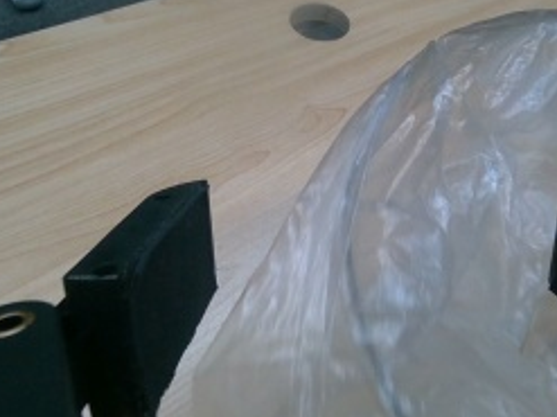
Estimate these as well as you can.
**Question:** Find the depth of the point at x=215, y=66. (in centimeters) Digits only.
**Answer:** 35.8

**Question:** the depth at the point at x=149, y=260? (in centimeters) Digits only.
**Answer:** 7.2

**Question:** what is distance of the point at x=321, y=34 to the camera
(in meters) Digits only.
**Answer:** 0.386

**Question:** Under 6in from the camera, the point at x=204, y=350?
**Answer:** No

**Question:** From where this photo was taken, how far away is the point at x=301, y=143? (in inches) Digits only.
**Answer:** 12.7

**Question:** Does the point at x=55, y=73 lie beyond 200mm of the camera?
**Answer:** Yes

